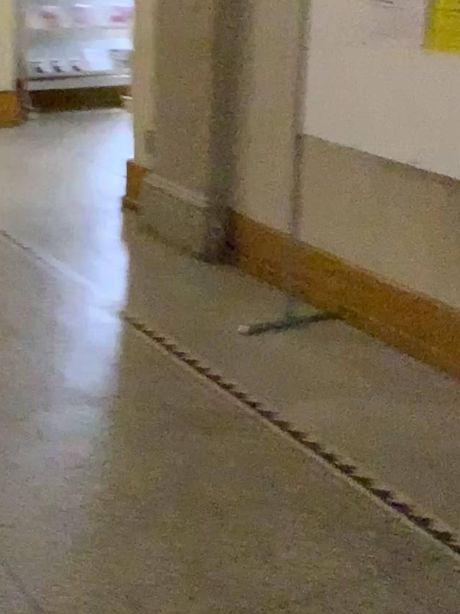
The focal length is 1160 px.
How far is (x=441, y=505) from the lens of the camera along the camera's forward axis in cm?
315

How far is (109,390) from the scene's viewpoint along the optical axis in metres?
3.74

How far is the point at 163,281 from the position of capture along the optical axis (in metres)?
4.77

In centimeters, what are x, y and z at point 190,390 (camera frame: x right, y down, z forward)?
(-13, 27, 377)

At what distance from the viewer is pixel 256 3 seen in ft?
15.4

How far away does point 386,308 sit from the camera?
4.19 metres

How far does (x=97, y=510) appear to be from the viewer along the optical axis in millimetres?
3012

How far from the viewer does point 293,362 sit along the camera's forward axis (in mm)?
4039

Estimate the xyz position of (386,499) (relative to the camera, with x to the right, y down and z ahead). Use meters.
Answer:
(0.42, 0.51, 3.16)

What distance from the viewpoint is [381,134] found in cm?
368

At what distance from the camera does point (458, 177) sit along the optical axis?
3.43 metres
